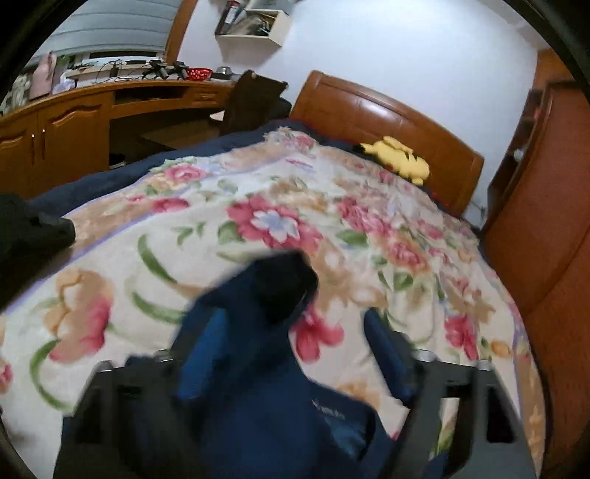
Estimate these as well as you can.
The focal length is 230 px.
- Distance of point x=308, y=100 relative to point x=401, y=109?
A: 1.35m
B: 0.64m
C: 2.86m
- B
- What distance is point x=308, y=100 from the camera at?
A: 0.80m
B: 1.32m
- B
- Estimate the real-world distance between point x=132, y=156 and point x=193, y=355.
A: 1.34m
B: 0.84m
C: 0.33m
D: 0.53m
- A
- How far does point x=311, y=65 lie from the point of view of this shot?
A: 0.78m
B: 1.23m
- B
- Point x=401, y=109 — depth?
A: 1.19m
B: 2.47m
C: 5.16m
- A
